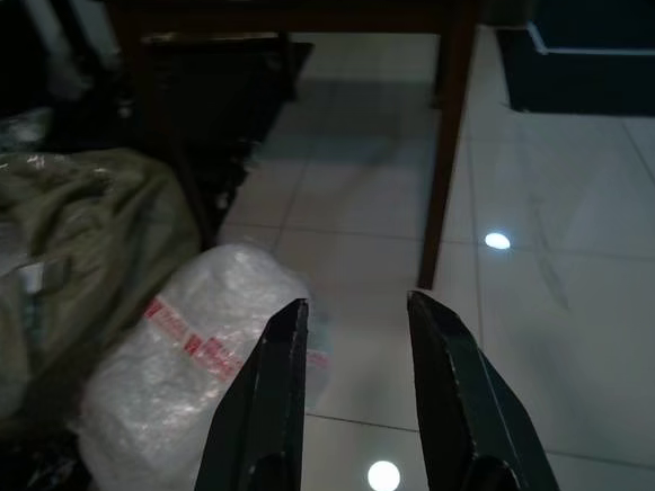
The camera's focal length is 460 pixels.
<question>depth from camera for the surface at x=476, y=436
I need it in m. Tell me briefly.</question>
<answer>0.069 meters.</answer>
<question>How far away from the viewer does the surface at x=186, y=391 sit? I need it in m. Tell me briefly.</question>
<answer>It's 0.713 meters away.</answer>
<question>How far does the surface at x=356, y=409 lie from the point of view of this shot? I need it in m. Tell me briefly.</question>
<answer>About 0.910 meters from the camera.</answer>
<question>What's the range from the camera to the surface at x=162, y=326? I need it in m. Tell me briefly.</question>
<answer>Around 0.768 meters.</answer>
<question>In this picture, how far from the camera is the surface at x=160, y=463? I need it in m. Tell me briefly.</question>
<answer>Around 0.683 meters.</answer>
